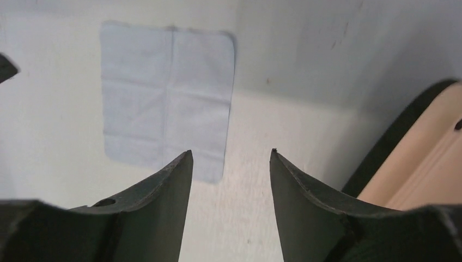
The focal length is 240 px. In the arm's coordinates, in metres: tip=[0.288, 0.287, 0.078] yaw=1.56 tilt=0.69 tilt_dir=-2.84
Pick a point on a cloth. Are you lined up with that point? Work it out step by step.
Cloth: pixel (167, 66)
Going straight down, the gripper lands at: (249, 132)
Error right in the image ≈ -0.077 m
Error up in the image ≈ 0.058 m
Image right, in the arm's axes = (cos(yaw), sin(yaw)) = (cos(1.56), sin(1.56)) = (0.011, 1.000)
Image up, in the arm's axes = (-sin(yaw), cos(yaw)) = (-1.000, 0.011)
Move = error right · image right + error up · image up = -0.077 · (0.011, 1.000) + 0.058 · (-1.000, 0.011) = (-0.059, -0.076) m
Goal = tip + move = (0.288, 0.287) + (-0.059, -0.076) = (0.229, 0.211) m
Distance to move = √((-0.059)² + (-0.076)²) = 0.096 m
Lined up (within 0.02 m)? 0.096 ≥ 0.02, so no
